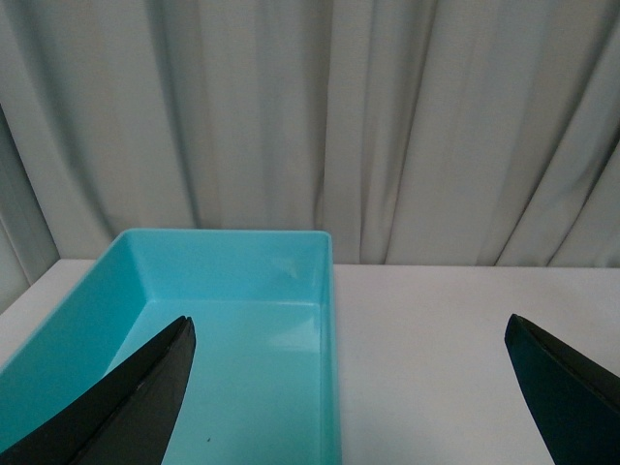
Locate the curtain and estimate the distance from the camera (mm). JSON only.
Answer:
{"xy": [388, 116], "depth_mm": 435}

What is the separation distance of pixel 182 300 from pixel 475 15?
1.465 feet

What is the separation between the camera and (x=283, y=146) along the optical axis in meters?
0.452

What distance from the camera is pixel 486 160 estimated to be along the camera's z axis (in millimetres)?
455

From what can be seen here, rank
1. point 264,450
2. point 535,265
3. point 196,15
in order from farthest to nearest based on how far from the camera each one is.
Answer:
point 535,265 > point 196,15 > point 264,450

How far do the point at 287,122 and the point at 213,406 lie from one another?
30.5cm

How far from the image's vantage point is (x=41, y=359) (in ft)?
1.013

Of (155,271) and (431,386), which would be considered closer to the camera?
(431,386)

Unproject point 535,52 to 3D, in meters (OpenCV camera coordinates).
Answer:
(0.232, -0.190, 0.394)

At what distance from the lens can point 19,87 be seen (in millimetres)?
413

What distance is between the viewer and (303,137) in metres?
0.448

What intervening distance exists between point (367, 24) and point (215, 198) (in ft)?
0.876

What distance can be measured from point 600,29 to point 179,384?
1.672ft

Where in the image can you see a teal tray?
(223, 254)

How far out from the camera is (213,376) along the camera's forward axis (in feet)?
1.274

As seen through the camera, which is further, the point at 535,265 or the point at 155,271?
the point at 535,265

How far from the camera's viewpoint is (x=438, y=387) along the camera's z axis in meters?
0.389

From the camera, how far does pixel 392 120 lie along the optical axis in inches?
17.26

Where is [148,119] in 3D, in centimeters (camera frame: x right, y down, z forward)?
(-17.8, -13.1, 42.4)
